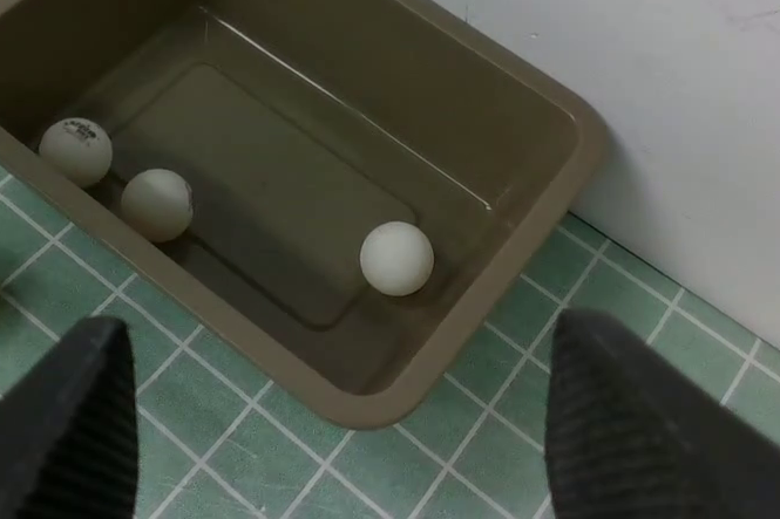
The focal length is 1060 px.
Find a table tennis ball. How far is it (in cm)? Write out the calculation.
Pixel: (394, 251)
Opposite edges: (360, 258), (433, 258)
Apparent size = 433 − 360 = 73 px
Real size ≈ 3.9 cm
Depth = focal length × real size ÷ apparent size = 1060 × 3.9 ÷ 73 = 56.6 cm
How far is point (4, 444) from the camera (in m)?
0.087
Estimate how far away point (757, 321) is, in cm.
59.9
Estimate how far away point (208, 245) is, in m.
0.594
